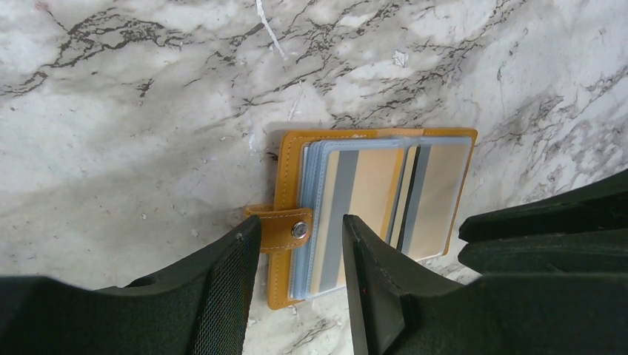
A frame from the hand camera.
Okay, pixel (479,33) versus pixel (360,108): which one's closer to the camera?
pixel (360,108)

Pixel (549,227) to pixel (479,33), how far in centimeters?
12.7 cm

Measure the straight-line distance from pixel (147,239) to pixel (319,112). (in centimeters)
10.0 cm

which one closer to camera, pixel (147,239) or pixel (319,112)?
pixel (147,239)

